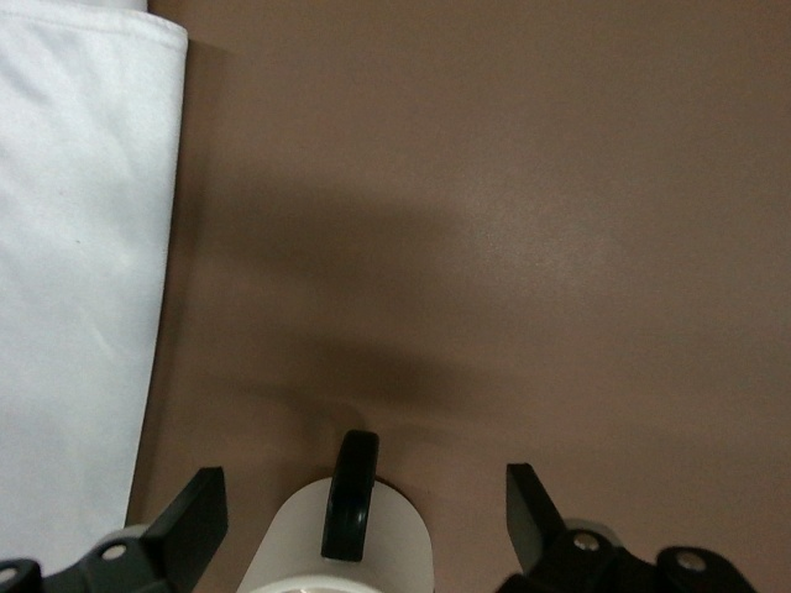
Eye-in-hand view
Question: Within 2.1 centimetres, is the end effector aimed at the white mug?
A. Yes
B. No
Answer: B

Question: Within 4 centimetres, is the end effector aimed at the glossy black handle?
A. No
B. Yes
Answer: B

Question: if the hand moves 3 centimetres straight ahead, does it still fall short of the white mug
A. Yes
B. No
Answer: B

